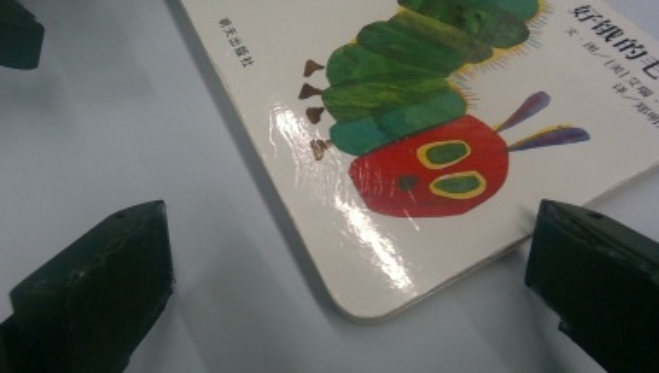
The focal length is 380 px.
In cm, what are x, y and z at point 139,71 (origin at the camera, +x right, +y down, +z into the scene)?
(-7.4, -4.4, 14.2)

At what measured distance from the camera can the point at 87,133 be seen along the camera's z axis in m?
0.128

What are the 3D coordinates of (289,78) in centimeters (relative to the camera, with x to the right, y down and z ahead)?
(-1.4, -3.7, 12.8)

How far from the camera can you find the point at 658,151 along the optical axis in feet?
0.371

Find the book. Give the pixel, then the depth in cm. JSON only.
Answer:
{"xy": [433, 114], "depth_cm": 12.0}

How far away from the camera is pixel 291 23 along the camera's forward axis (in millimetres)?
137

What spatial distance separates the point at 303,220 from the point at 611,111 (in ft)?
0.333

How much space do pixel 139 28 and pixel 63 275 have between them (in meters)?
0.133

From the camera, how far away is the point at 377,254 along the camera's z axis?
9.9 cm

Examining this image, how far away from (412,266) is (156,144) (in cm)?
9.1

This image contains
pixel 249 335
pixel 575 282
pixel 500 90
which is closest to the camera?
pixel 575 282

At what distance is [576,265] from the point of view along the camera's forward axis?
0.072 m

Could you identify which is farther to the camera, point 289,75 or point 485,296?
point 289,75

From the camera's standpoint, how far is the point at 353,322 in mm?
95

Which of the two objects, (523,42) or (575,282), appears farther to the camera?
(523,42)

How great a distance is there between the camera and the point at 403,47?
0.132m

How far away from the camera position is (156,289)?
0.077m

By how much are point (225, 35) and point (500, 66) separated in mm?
98
